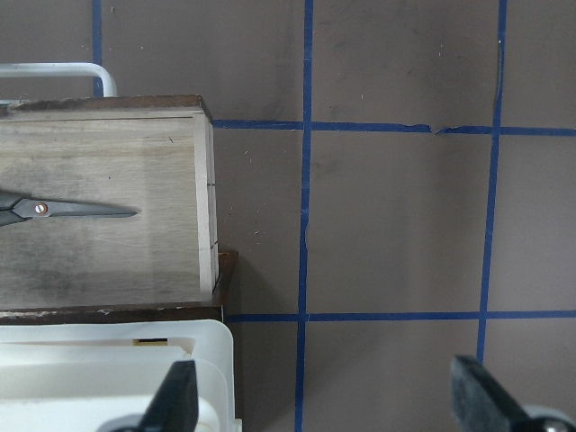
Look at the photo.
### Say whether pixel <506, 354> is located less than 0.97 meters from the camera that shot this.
yes

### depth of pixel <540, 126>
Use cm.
52.9

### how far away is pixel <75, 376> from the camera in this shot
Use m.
0.237

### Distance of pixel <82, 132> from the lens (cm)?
36.9

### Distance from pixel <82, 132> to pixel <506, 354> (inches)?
22.4

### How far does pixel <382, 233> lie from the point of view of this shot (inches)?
20.8

